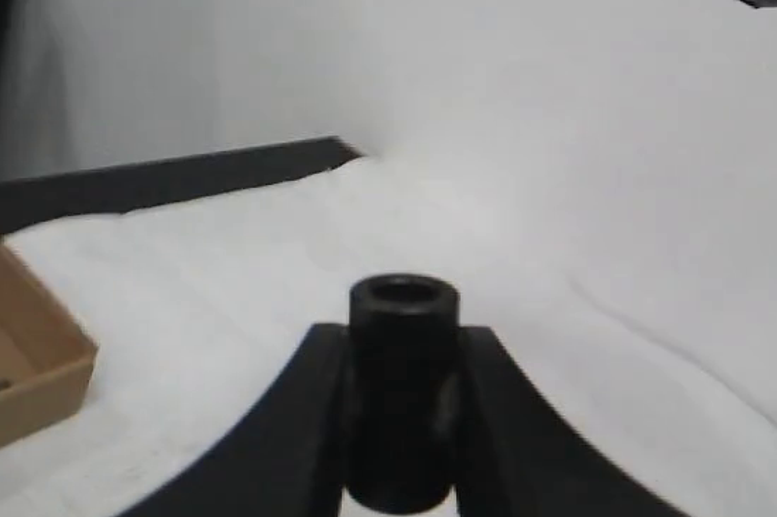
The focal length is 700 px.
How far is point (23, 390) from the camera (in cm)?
35.6
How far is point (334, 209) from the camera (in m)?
0.704
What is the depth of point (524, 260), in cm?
73.4
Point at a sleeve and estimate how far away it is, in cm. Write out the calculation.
Position in the image: (404, 394)
Edge pixels: (402, 515), (406, 274)
Size in pixels = √((406 - 402)² + (515 - 274)²) = 241 px
Physical size ≈ 3.6 cm
Depth = focal length · physical size / size in pixels = 700 · 3.6 / 241 = 10.5 cm
